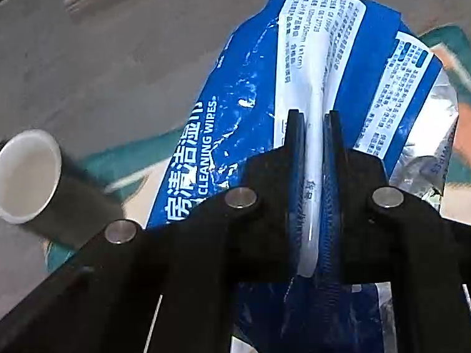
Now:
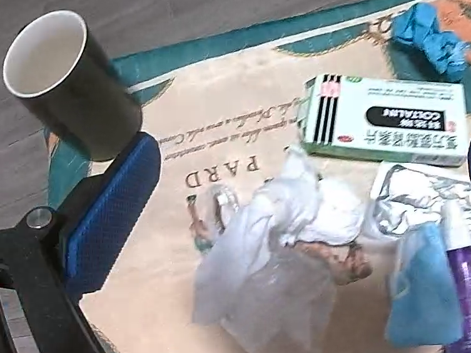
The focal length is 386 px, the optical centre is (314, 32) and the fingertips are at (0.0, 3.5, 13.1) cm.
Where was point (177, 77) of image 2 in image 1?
[152, 173]
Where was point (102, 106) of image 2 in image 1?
[83, 210]
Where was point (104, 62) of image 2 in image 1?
[80, 172]
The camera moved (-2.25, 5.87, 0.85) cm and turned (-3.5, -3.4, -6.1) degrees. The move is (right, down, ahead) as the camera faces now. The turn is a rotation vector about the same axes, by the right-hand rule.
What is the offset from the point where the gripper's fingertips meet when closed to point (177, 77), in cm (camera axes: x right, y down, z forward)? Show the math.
In image 1: (152, 173)
Lens distortion: too large to triangulate
Depth ~ 34.7 cm
Right of the camera ~ -12.9 cm
Down from the camera ~ 4.2 cm
Offset = (right, down, depth) - fingertips = (-12.9, 4.2, 34.7) - (0.0, 3.5, 13.1) = (-12.9, 0.7, 21.6) cm
Is that point where the fingertips would close? no
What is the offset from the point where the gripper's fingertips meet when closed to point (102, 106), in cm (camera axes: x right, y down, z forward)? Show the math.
In image 1: (83, 210)
Lens distortion: too large to triangulate
Depth ~ 26.2 cm
Right of the camera ~ -16.3 cm
Down from the camera ~ 5.7 cm
Offset = (right, down, depth) - fingertips = (-16.3, 5.7, 26.2) - (0.0, 3.5, 13.1) = (-16.3, 2.2, 13.1) cm
Is that point where the fingertips would close? no
